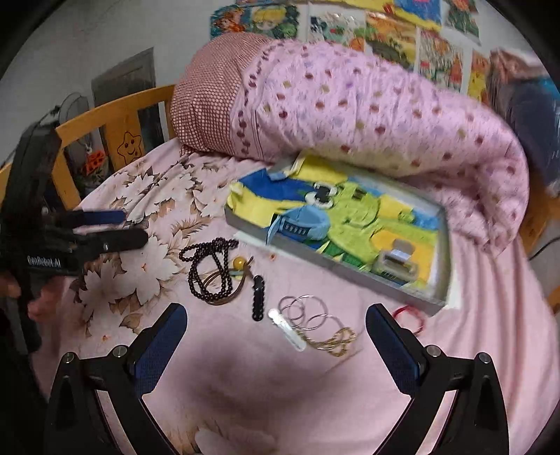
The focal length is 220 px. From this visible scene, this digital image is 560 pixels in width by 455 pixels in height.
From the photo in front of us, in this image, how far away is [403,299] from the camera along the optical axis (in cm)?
22.9

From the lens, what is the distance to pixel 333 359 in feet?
0.638

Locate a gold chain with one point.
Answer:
[336,342]

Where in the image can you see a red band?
(410,316)

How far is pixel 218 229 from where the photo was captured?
1.089ft

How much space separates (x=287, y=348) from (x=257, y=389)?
0.054 metres

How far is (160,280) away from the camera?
10.09 inches

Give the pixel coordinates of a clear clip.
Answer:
(287, 329)

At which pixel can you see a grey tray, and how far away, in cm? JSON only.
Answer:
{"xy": [333, 266], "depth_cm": 26.4}

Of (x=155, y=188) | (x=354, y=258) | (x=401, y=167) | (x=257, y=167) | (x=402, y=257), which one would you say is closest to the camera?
(x=402, y=257)

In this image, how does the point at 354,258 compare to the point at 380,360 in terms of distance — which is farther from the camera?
the point at 354,258

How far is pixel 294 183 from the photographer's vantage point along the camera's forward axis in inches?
16.76

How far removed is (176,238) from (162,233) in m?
0.032

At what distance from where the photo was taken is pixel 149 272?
0.265m

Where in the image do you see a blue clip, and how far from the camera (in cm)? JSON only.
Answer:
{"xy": [304, 224], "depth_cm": 27.8}

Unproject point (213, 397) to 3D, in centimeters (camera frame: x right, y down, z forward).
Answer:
(-6.0, 14.7, 16.1)

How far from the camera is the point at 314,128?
362 mm

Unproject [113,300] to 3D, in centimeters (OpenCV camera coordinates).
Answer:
(-22.3, 7.7, 22.4)

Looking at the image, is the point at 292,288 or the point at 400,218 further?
the point at 400,218

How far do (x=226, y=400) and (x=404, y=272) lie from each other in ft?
0.821

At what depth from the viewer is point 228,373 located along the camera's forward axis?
0.595 feet

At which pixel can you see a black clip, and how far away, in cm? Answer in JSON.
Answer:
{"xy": [258, 303], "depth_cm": 24.2}

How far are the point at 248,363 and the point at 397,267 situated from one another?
0.694 feet
